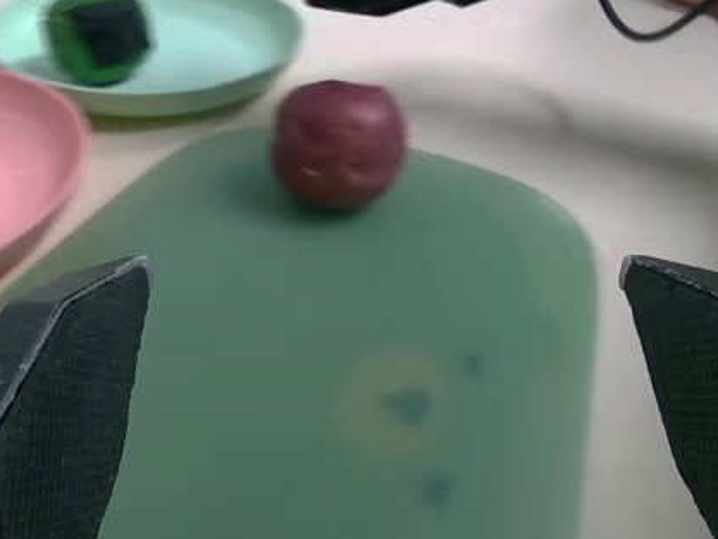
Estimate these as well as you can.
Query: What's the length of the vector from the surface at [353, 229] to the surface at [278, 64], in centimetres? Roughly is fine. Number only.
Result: 13
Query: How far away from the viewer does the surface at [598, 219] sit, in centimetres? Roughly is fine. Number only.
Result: 32
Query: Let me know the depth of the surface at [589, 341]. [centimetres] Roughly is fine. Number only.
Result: 26
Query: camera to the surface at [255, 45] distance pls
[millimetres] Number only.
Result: 441
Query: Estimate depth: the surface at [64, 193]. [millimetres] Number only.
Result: 271
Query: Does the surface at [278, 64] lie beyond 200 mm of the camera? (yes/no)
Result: yes
